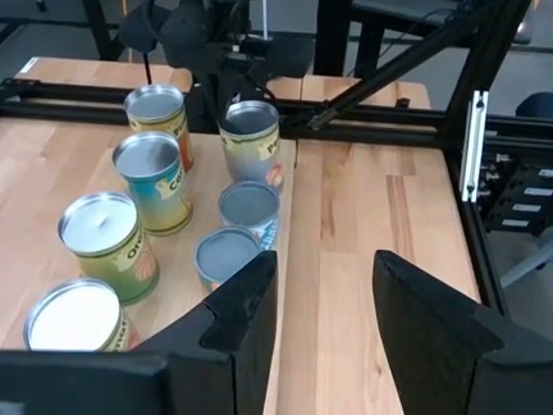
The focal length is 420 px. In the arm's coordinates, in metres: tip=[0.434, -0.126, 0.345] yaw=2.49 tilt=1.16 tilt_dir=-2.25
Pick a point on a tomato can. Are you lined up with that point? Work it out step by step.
Tomato can: pixel (78, 322)
Going straight down, the gripper lands: below the picture
Offset right in the picture ~ -0.148 m
Offset up in the picture ~ 0.086 m
Picture right, in the arm's axes = (cos(yaw), sin(yaw)) = (cos(2.49), sin(2.49)) = (-0.795, 0.606)
Picture up, in the arm's axes = (-sin(yaw), cos(yaw)) = (-0.606, -0.795)
Move = offset right * picture right + offset up * picture up = -0.148 * (-0.795, 0.606) + 0.086 * (-0.606, -0.795) = (0.066, -0.158) m
New position = tip + move = (0.434, -0.126) + (0.066, -0.158) = (0.500, -0.284) m
Distance to move = sqrt(0.066**2 + (-0.158)**2) = 0.171 m
Lined up (within 0.02 m)? 0.171 >= 0.02, so no
